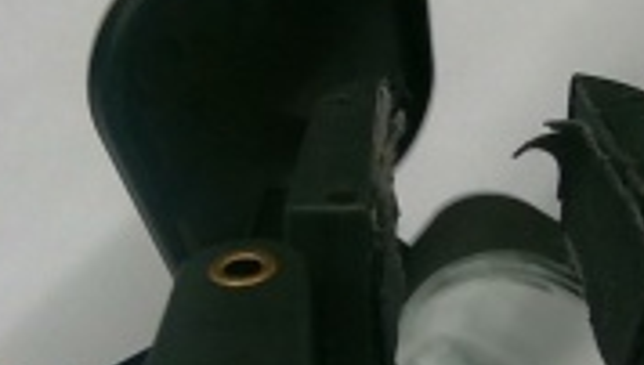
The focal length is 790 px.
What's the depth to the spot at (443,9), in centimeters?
34.0
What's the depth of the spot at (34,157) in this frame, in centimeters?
28.7
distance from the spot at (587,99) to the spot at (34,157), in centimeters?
23.0
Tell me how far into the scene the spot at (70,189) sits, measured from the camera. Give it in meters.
0.279
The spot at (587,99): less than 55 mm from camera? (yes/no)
no
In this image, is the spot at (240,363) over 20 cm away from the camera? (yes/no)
no
